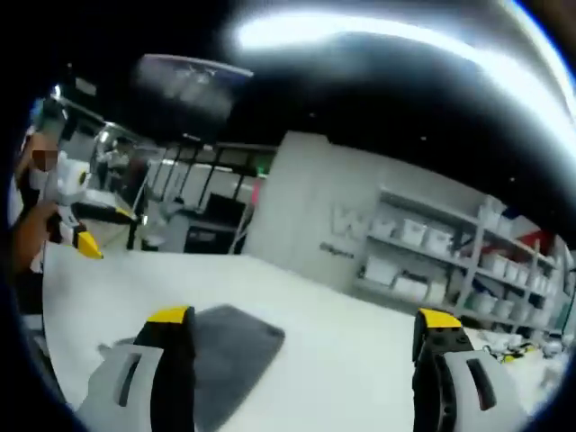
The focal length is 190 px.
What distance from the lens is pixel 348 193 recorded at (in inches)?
108.83

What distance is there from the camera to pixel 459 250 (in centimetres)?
208.2

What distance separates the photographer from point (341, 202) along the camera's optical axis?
2.77 metres

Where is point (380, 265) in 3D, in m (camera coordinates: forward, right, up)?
(2.144, 0.964, -0.498)

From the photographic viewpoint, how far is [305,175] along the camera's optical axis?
2.86 metres

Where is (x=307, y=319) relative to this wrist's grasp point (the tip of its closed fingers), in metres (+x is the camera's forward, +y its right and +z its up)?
(0.443, 0.011, -0.255)

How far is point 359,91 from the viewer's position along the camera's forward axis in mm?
1808

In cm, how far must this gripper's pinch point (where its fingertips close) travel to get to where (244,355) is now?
25.9

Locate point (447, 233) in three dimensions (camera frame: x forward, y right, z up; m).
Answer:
(2.184, 2.138, -0.127)

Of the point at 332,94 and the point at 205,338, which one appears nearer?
the point at 205,338

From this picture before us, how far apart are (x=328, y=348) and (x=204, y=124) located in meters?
0.78

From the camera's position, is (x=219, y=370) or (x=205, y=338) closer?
(x=219, y=370)

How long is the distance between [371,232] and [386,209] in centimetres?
73.9

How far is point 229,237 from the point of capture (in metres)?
2.73

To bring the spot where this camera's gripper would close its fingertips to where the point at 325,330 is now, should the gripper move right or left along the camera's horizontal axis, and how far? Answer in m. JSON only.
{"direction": "right", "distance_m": 0.065}

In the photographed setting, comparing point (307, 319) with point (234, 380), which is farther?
point (307, 319)

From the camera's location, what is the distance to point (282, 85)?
6.917 ft

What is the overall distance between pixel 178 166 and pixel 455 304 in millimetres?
6750

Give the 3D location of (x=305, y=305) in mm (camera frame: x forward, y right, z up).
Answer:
(697, 19, -313)

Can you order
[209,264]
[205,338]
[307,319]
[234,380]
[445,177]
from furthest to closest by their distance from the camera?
[445,177] → [209,264] → [307,319] → [205,338] → [234,380]

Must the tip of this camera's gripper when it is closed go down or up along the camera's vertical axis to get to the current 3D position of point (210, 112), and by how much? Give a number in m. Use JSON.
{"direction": "up", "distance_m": 0.444}

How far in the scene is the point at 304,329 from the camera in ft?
1.61

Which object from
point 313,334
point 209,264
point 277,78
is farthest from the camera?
point 277,78

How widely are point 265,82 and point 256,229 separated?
7.242ft

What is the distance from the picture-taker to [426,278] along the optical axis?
7.328ft

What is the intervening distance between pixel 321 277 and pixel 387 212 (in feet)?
4.34

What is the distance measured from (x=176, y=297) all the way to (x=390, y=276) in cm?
227.2
